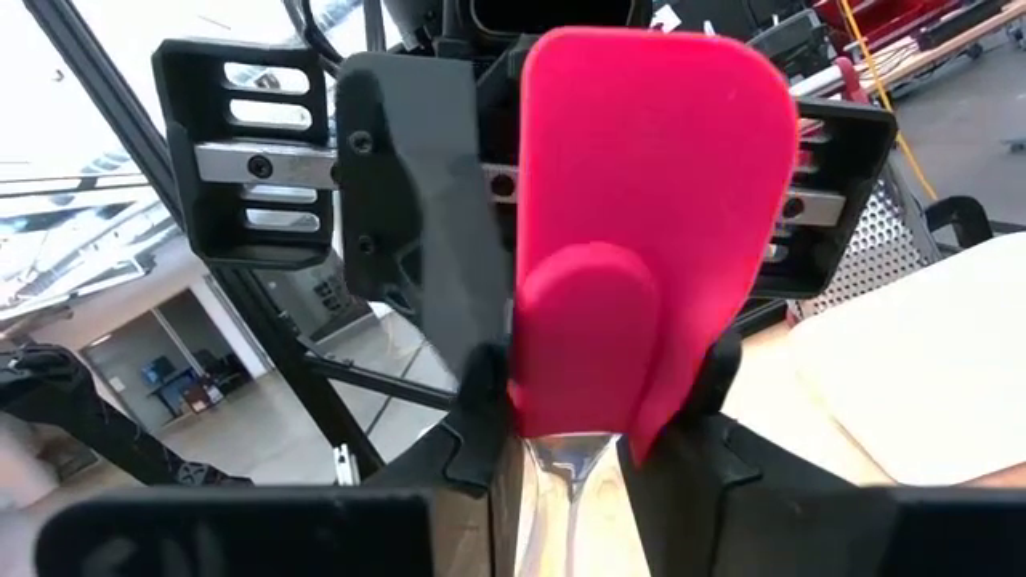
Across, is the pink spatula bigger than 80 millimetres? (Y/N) N
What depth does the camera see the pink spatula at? 65 millimetres
